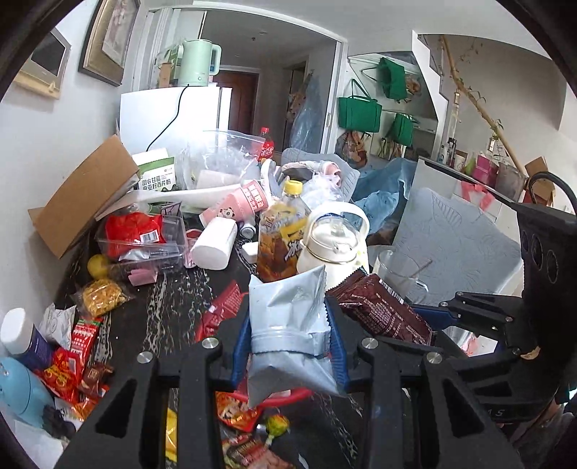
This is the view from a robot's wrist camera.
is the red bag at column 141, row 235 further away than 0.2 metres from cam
yes
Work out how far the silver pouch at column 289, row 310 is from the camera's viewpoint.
~0.093 metres
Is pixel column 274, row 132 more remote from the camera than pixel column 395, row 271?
yes
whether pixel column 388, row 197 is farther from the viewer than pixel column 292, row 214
yes
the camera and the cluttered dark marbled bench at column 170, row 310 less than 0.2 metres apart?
no
